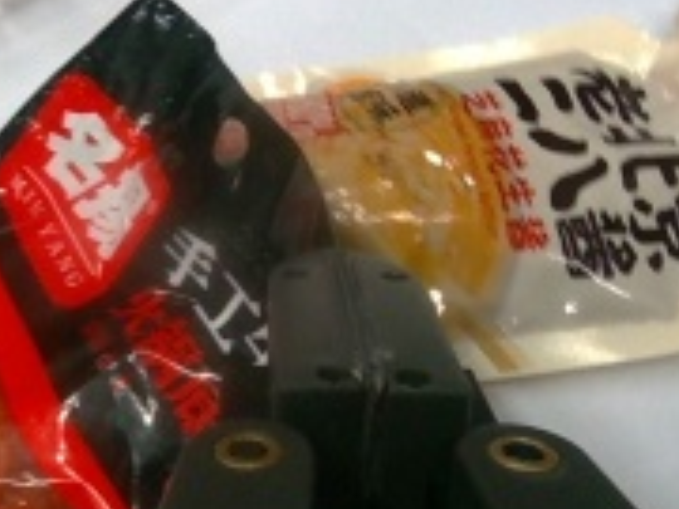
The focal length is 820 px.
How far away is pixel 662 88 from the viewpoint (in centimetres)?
20.6

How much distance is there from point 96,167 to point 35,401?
0.043m

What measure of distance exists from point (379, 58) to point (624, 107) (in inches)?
2.56

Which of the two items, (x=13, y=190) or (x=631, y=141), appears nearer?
(x=13, y=190)

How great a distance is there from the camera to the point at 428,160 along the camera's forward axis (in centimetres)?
18.5

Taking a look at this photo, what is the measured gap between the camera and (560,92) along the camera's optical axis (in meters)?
0.200

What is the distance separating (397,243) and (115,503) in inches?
3.36

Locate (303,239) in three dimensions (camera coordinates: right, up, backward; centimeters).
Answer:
(-0.6, 0.2, -13.1)

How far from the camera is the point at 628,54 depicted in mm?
216

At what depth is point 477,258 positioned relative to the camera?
6.84 inches

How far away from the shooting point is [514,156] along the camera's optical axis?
186 mm

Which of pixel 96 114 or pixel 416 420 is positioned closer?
pixel 416 420

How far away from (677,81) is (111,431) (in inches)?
6.26

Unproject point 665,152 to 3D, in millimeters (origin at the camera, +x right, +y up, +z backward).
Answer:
(71, 22, -191)

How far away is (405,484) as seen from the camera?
0.267 ft

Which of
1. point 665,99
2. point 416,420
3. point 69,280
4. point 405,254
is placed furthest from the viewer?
point 665,99

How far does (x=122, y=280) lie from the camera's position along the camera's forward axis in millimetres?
131

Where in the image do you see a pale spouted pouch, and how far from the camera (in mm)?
[590,213], 180 mm
